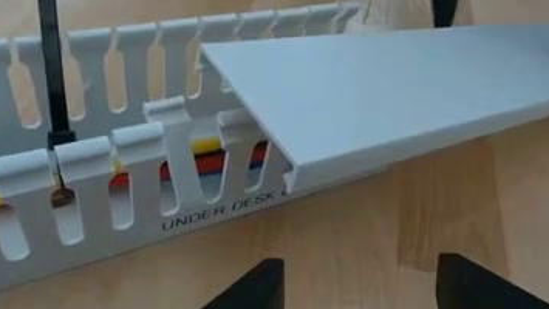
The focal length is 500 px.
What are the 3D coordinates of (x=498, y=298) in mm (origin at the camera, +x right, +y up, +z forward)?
(37, -24, 78)

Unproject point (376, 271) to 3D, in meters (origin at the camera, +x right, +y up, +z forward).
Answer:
(0.035, -0.040, 0.168)

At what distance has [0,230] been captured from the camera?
147 mm

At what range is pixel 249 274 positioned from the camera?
0.309ft

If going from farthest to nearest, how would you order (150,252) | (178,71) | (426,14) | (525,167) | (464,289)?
1. (426,14)
2. (525,167)
3. (178,71)
4. (150,252)
5. (464,289)

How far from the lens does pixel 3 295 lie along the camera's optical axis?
14.3 cm

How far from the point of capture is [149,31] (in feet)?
0.550

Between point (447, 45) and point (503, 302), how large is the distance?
4.52 inches

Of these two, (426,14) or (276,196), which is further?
(426,14)

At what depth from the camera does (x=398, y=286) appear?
16.5 cm

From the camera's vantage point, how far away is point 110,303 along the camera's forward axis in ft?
0.480

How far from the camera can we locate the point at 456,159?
0.708 ft

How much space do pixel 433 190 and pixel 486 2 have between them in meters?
0.191

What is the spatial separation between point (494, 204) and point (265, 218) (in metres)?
0.097

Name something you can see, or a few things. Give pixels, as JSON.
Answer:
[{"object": "white slotted channel", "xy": [14, 207]}, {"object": "thin black ziptie", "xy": [44, 20]}]

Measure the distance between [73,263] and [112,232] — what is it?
0.015 m

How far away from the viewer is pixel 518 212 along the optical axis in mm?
199

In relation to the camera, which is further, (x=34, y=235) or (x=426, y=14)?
(x=426, y=14)
